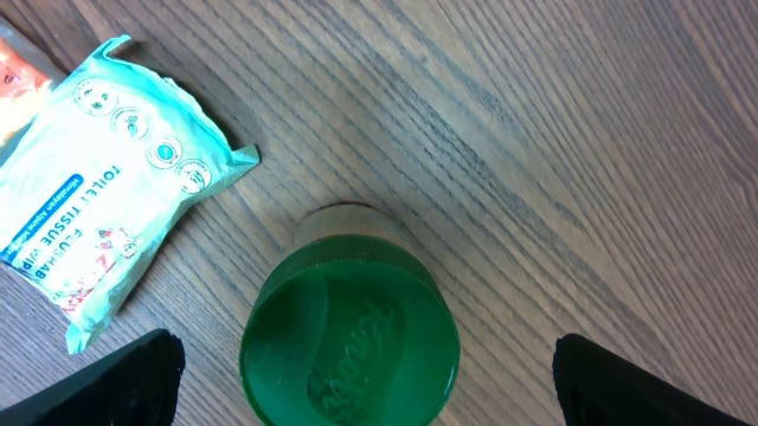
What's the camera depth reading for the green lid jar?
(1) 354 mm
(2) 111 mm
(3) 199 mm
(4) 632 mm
2
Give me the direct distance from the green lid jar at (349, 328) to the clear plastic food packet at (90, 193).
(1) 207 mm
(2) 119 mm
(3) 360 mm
2
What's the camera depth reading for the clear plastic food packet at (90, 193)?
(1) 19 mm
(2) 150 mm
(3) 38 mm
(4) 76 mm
2
